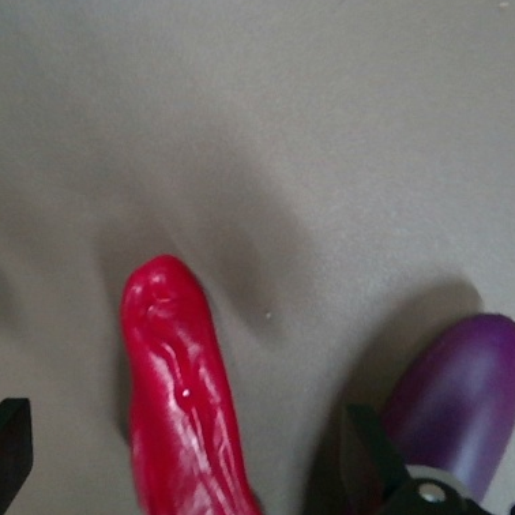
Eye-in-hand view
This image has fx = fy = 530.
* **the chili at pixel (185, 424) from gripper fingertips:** 8 millimeters
